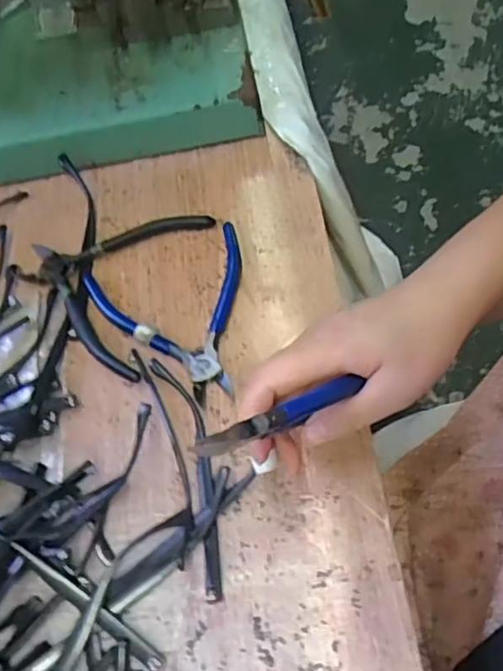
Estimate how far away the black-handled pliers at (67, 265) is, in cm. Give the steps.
Edge pixels: (210, 216), (130, 382)
Actual size parallel to the image plane ≈ 12.0 cm
Apparent size = √((210 - 130)² + (382 - 216)²) = 184 px
Focal length ≈ 640 px
Distance = focal length · actual size / apparent size = 640 · 12.0 / 184 = 41.7 cm
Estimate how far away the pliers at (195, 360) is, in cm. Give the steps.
Edge pixels: (228, 221), (228, 394)
Actual size parallel to the image plane ≈ 10.9 cm
Apparent size = 394 - 221 = 173 px
Distance = focal length · actual size / apparent size = 640 · 10.9 / 173 = 40.3 cm
